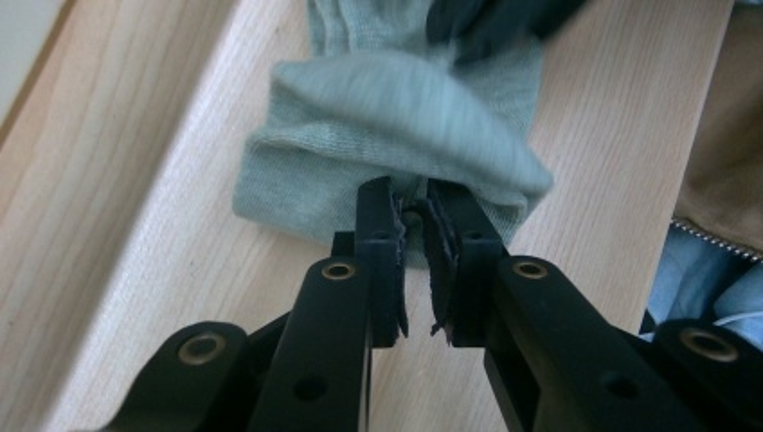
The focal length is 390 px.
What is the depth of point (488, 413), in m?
0.131
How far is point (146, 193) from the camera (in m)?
0.119
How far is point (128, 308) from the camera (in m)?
0.116
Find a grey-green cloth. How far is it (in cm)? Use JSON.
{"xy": [380, 112], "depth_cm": 8.7}
